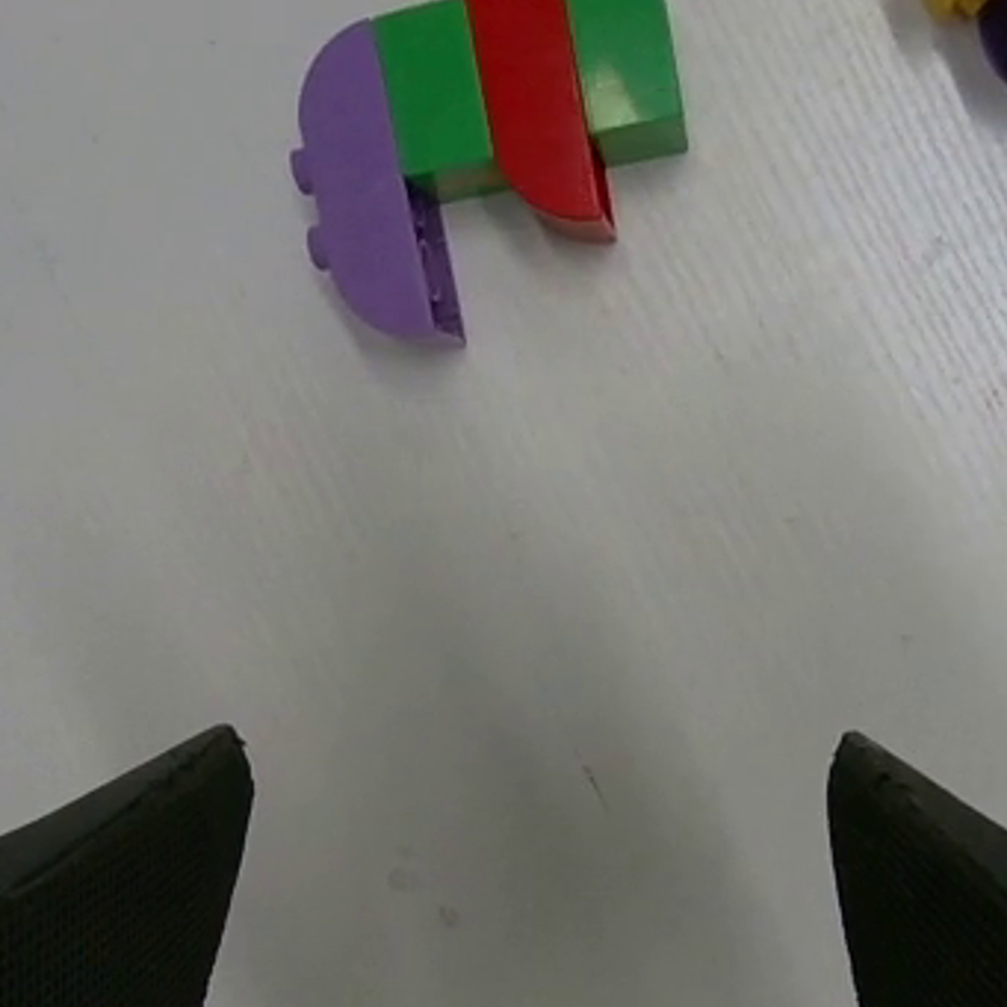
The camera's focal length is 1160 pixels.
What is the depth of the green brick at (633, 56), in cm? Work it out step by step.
True span ~ 1.8 cm
Edge pixels: (580, 66), (670, 50)
Apparent span = sqrt((670 - 580)**2 + (66 - 50)**2) = 91 px
Depth = focal length * true span / apparent span = 1160 * 1.8 / 91 = 22.9 cm
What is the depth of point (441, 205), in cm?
26.3
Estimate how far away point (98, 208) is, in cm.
27.4
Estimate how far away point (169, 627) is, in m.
0.290
